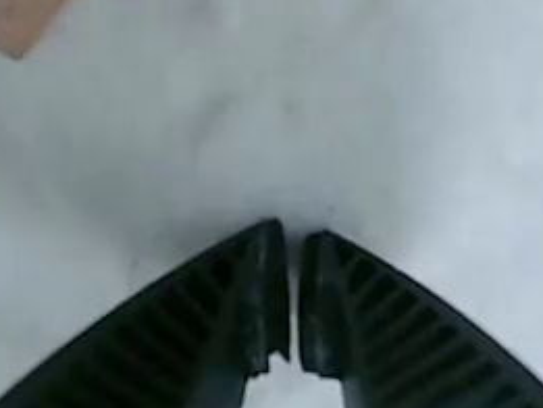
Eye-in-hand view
- the spot at pixel <346, 57> camera range: 11 centimetres.
- dist the spot at pixel <450, 211> to the spot at pixel <28, 67>: 5 centimetres.
- Euclidean distance the spot at pixel <508, 138> to the spot at pixel <65, 273>: 6 centimetres.
- the spot at pixel <65, 273> camera range: 12 centimetres.
